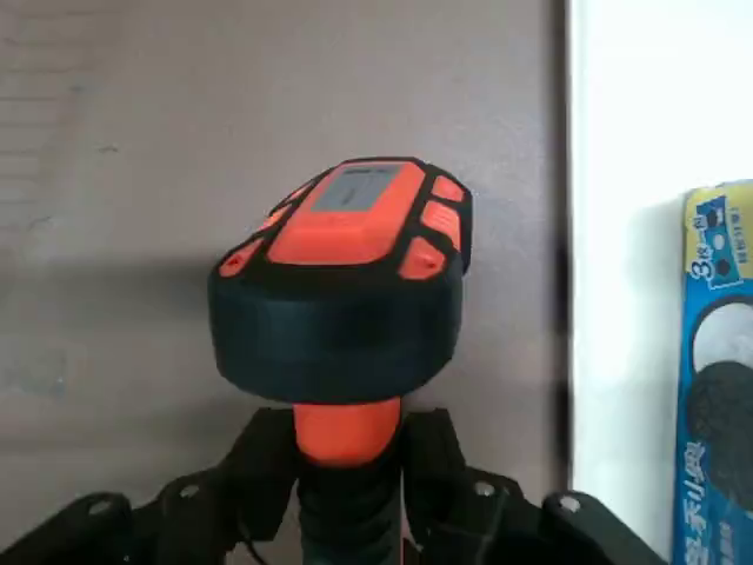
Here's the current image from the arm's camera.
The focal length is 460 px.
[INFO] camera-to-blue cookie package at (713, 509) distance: 7.0 inches.
